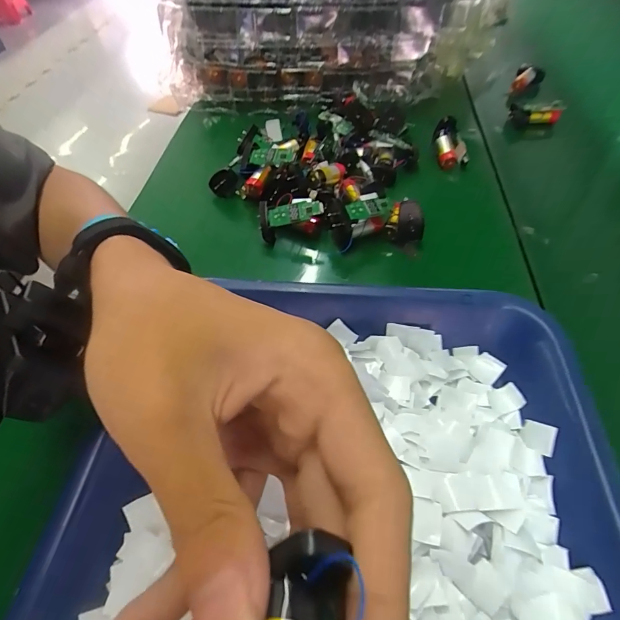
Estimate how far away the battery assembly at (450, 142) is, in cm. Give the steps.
Opposite edges: (449, 115), (461, 167)
Physical size ≈ 5.3 cm
Size in pixels = √((461 − 449)² + (167 − 115)²) = 53 px
Focal length ≈ 400 px
Distance = focal length × physical size ÷ size in pixels = 400 × 5.3 ÷ 53 = 40.0 cm
